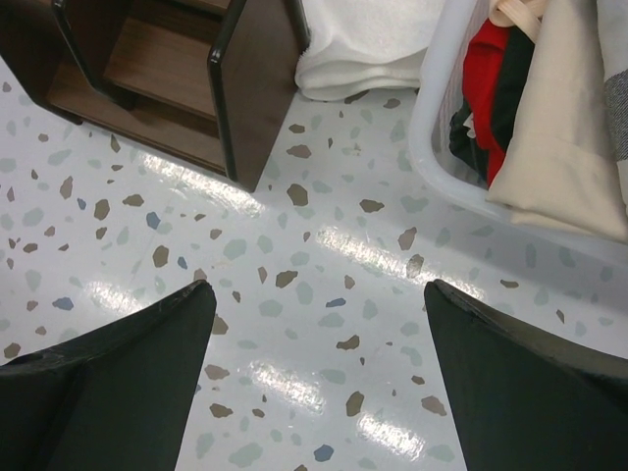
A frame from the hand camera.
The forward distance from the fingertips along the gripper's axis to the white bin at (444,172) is 8.5 centimeters.
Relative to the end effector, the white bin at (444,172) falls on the right.
